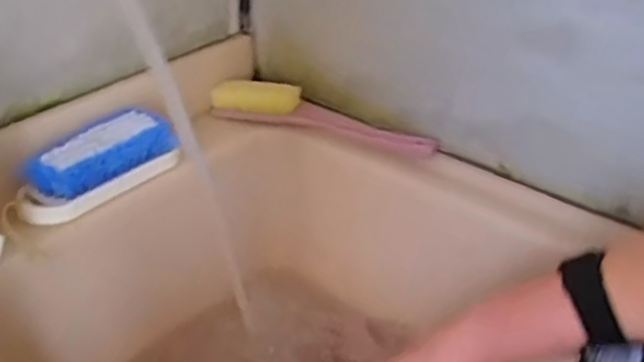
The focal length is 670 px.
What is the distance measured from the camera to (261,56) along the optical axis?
2.467 feet

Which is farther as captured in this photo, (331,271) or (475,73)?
(331,271)

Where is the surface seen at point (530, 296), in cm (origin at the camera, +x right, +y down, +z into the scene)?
(12.3, 6.8, 39.9)

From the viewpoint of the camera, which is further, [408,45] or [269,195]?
[269,195]

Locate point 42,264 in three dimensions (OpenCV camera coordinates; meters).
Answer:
(-0.224, 0.067, 0.536)

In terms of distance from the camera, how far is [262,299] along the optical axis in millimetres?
637

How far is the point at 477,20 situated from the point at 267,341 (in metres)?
0.34

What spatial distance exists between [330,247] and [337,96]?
0.510ft

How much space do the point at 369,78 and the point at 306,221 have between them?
15.5cm

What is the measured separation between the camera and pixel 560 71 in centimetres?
53.6

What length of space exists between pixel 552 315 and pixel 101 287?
1.207ft

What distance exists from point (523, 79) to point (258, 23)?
30.8 cm

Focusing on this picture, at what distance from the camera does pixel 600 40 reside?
19.86 inches

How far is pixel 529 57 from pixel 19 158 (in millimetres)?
419

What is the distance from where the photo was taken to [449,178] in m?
0.62

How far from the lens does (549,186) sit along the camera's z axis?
1.919 feet

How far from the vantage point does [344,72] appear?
670mm

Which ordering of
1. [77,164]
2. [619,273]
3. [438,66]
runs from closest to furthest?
[619,273]
[77,164]
[438,66]

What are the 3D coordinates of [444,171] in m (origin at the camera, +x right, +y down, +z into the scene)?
(0.114, -0.009, 0.628)

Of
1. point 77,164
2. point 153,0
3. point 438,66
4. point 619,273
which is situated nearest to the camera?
point 619,273

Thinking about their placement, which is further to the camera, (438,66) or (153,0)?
(153,0)

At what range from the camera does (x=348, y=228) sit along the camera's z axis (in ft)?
2.17

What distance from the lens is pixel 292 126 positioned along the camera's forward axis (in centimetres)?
67.2
